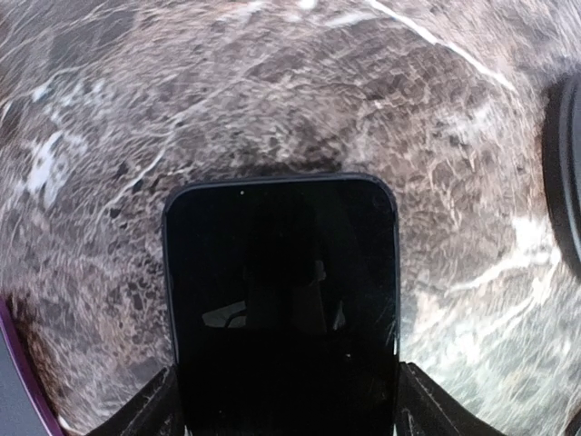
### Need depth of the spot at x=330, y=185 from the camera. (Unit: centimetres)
~8.9 cm

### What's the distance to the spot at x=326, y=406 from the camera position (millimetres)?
~86 mm

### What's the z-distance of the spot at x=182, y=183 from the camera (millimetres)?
~96 mm

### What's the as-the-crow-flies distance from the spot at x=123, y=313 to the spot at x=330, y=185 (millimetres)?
~82 mm

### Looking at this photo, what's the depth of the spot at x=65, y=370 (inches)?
~3.7 in

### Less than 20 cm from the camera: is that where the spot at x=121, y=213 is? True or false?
true

